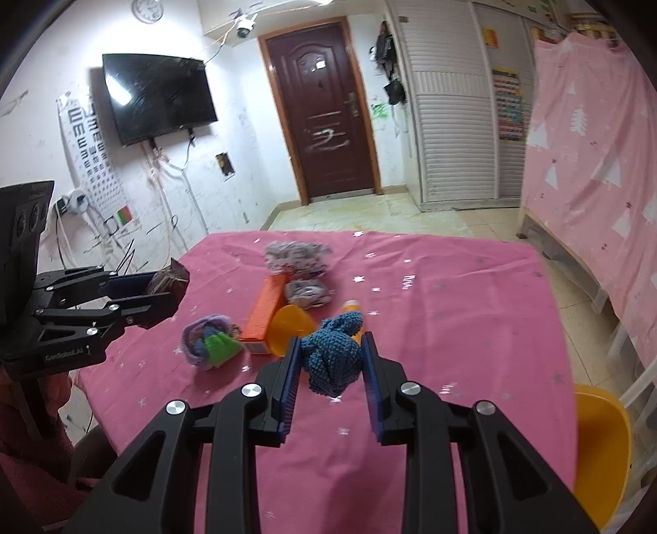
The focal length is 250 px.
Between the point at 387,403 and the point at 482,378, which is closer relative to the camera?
the point at 387,403

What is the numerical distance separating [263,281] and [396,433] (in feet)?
0.88

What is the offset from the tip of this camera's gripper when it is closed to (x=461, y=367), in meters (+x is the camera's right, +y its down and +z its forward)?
(0.098, 0.029, 0.034)

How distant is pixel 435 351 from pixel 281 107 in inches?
105.64

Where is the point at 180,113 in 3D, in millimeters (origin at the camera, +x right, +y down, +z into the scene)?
(-875, -977, 1041)

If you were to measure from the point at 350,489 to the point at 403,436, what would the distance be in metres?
0.09

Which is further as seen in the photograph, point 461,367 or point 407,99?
point 407,99

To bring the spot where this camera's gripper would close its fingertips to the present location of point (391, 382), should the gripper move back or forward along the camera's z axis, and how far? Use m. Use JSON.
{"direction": "back", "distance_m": 0.044}

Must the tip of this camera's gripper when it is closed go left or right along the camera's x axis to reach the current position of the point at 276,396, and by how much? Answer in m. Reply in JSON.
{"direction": "left", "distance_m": 0.019}

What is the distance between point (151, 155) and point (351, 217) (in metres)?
1.73

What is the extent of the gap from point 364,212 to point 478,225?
3.444 feet

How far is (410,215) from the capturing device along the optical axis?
2.08 metres

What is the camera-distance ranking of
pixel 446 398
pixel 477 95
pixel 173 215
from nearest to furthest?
pixel 446 398, pixel 173 215, pixel 477 95

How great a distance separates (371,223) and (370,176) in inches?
30.52

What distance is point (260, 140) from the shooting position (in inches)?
90.78

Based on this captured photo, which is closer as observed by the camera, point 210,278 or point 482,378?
point 482,378

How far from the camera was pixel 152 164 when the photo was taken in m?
0.97

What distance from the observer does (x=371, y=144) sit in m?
2.28

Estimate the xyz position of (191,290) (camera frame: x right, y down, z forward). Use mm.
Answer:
(-202, 15, 329)

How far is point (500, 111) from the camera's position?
1.41 meters

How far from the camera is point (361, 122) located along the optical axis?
2187 millimetres

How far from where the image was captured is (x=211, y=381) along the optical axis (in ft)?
0.64

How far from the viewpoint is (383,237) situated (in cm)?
32.9

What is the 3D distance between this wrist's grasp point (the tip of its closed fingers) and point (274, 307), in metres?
0.11

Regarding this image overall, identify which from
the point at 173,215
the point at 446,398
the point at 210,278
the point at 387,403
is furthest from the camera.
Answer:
the point at 173,215

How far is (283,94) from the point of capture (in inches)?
79.97

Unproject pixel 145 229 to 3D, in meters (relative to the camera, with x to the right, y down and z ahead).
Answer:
(-0.893, -0.245, 0.969)
